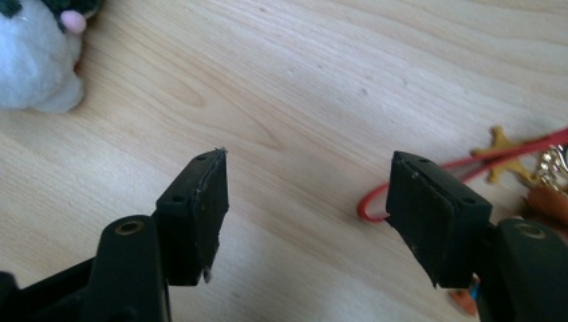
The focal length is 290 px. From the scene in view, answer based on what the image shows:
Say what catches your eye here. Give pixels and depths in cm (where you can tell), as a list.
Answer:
- yellow charm [500, 144]: 15.4 cm
- red cord [369, 201]

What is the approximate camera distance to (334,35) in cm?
15.9

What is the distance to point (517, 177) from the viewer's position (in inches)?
6.02

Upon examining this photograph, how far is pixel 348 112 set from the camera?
0.156 meters

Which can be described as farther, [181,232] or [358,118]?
[358,118]

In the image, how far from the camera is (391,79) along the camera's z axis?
0.157 m

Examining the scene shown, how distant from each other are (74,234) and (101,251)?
0.127 metres

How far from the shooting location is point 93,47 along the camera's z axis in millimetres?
162

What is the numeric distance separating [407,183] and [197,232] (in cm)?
6.3

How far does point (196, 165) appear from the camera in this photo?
9.0 cm

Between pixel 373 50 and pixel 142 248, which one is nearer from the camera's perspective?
pixel 142 248

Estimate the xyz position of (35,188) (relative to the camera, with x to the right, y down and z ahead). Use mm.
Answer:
(-137, 15, 160)

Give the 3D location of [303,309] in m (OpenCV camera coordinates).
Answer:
(0.011, 0.078, 0.153)

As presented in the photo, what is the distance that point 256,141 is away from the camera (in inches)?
6.19

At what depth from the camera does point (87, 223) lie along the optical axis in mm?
158

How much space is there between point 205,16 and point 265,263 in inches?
5.46

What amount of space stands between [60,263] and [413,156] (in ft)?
0.605

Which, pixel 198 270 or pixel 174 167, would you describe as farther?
pixel 174 167
